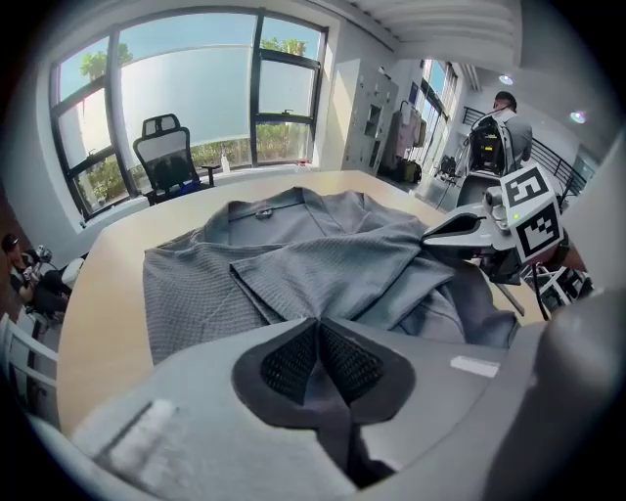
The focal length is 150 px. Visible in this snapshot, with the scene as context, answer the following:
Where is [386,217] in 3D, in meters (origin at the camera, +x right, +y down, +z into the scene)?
(0.142, -0.058, 0.272)

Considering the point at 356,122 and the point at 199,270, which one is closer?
the point at 199,270

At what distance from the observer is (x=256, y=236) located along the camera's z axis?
0.232m

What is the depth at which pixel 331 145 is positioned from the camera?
5.625 feet

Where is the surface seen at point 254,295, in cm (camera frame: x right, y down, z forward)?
(-6.3, 5.1, 14.5)

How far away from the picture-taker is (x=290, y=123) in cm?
169.4

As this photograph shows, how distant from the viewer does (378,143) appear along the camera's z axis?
5.769ft

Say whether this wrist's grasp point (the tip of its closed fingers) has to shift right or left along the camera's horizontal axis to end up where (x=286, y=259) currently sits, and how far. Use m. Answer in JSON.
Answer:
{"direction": "left", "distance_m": 0.043}

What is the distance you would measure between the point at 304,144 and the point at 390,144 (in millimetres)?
1565

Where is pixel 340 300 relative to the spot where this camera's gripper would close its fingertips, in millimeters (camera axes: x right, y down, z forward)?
(17, -1, 26)

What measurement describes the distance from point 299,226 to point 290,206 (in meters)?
0.073

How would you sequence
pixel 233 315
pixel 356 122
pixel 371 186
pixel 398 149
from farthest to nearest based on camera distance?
1. pixel 398 149
2. pixel 356 122
3. pixel 371 186
4. pixel 233 315

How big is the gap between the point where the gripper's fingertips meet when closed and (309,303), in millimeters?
25

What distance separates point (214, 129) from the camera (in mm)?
1264

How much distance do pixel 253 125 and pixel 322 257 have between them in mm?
2125

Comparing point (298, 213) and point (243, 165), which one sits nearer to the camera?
point (298, 213)

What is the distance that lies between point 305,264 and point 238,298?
8.1 cm

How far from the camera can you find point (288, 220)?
27.4 centimetres

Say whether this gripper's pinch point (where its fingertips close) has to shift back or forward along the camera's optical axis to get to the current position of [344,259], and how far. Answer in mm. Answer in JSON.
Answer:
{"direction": "forward", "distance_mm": 51}

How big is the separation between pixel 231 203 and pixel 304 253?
0.181 metres

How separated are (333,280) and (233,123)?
7.136 feet

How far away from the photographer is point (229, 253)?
186 millimetres

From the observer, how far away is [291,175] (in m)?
0.478

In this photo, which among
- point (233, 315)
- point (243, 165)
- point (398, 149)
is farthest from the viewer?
point (398, 149)

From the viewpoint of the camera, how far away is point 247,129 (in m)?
1.469

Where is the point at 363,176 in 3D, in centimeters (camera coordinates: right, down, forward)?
(21.1, -30.7, 58.8)

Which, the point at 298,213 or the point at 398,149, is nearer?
the point at 298,213
